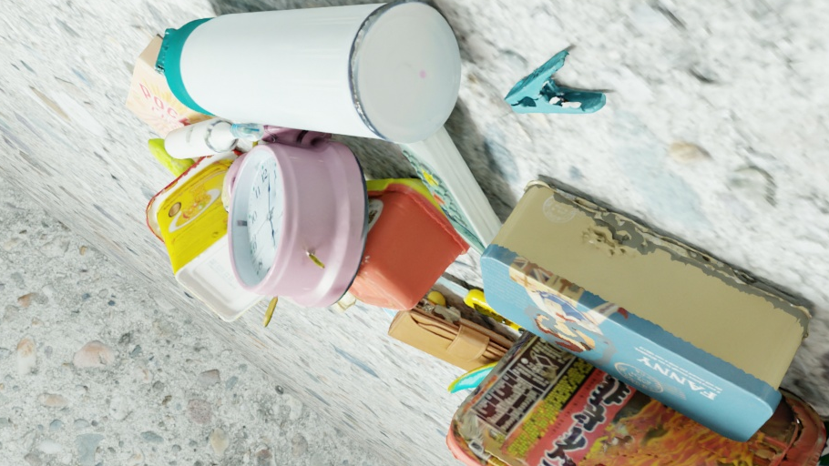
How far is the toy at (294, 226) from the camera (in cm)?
69.1
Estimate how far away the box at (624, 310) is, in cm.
46.5
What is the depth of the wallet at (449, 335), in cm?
78.2
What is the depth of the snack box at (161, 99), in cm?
72.4
